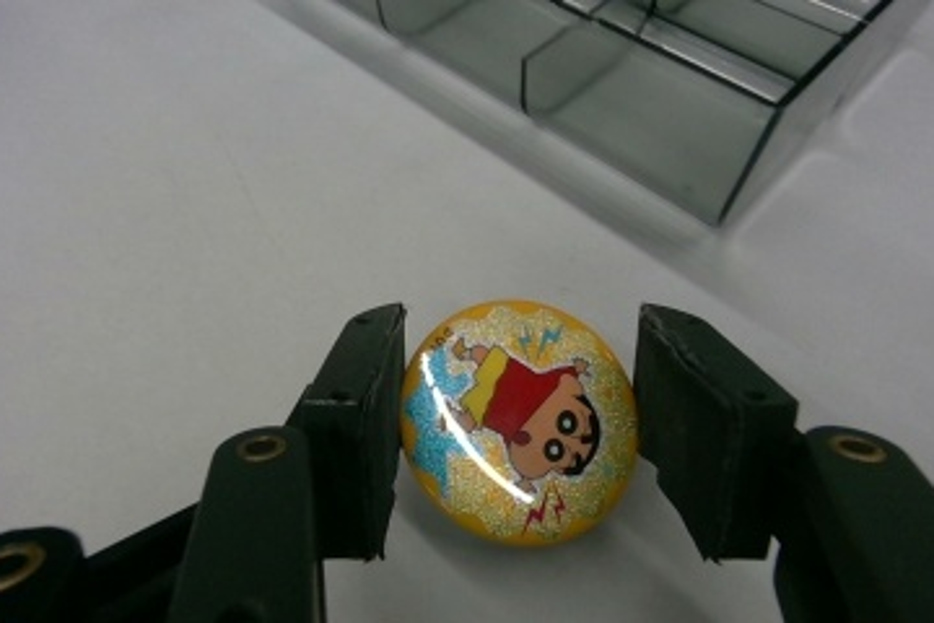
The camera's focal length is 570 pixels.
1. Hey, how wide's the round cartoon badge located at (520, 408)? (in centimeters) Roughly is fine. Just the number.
4
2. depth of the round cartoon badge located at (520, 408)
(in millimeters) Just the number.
86
